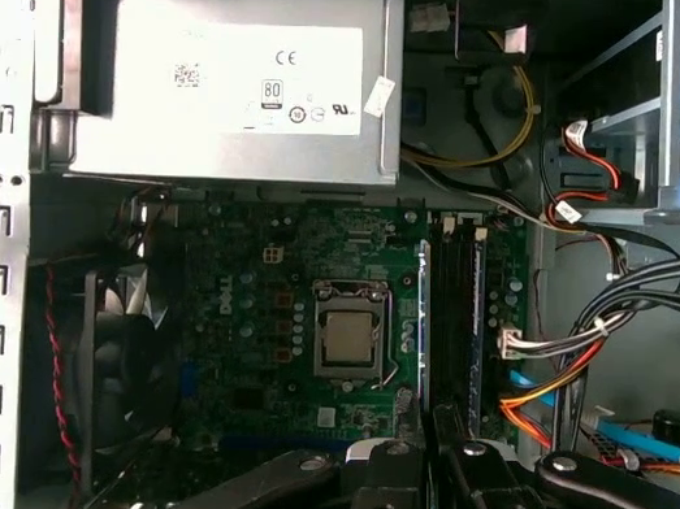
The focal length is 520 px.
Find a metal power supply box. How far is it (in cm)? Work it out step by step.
Pixel: (237, 82)
Edges: (101, 76), (399, 86)
Size in the image = sqrt((399 - 101)**2 + (86 - 76)**2) = 298 px
Actual size ~ 11.8 cm
Distance from the camera = focal length * actual size / size in the image = 520 * 11.8 / 298 = 20.6 cm
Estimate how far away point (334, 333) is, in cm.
34.1
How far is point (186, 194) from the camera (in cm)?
34.5
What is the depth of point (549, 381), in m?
0.301
